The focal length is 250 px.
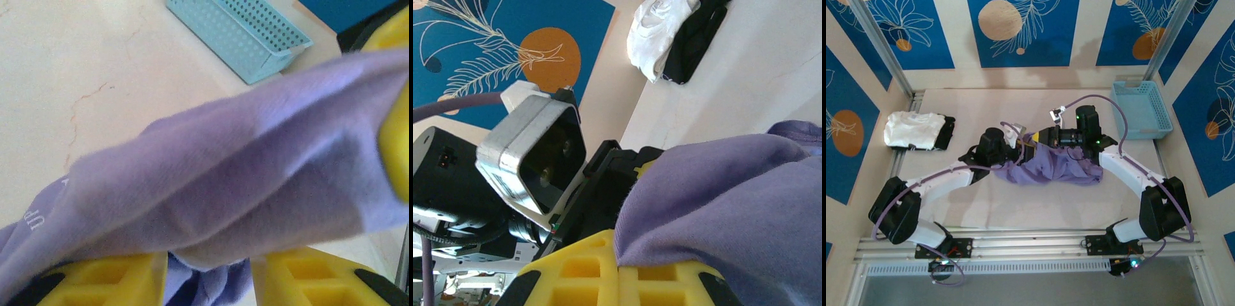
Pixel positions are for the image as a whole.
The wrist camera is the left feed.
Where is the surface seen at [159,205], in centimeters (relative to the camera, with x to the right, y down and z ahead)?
(-1.1, 1.3, 6.3)

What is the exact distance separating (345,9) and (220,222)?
0.623 metres

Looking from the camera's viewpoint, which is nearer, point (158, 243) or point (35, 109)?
point (158, 243)

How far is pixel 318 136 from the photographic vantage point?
51mm

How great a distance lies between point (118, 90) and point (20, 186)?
179 millimetres

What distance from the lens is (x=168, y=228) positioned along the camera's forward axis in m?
0.066

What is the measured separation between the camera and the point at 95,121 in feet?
1.025

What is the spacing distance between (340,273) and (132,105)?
33.4 cm

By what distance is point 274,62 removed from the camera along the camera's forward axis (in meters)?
0.494

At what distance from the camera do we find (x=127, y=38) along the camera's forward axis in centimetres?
43.0

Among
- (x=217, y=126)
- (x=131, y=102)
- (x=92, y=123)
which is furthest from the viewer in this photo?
(x=131, y=102)

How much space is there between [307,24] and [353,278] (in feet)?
2.090

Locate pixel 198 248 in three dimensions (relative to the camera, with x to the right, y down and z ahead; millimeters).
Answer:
(-2, 27, 71)

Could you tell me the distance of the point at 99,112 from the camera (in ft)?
1.054

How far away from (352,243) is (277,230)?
39.9cm

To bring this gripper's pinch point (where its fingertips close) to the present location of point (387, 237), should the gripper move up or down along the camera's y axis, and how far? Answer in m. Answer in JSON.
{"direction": "down", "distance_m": 0.110}

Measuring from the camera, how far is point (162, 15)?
0.525 m

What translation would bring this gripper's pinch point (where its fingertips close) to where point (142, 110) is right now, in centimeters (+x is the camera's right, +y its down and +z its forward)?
(-9.0, -9.4, 26.1)

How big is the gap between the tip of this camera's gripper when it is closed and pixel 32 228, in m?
0.178

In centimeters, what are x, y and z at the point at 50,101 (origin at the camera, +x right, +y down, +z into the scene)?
(-18.6, -6.2, 30.1)

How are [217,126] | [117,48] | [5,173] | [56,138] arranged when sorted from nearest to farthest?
1. [217,126]
2. [5,173]
3. [56,138]
4. [117,48]

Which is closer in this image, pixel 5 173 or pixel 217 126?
pixel 217 126

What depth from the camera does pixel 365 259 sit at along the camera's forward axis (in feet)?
1.226

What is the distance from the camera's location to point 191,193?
6.2 cm

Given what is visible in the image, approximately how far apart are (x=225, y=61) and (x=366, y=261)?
427 millimetres

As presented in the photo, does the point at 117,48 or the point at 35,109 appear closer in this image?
the point at 35,109

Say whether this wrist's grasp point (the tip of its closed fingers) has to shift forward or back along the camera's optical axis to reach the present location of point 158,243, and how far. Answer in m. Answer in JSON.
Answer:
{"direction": "back", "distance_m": 0.024}
